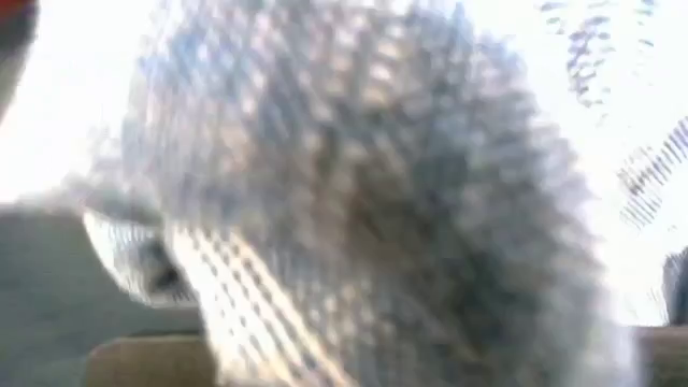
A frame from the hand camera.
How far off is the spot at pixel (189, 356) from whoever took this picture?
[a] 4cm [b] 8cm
[a] 4cm
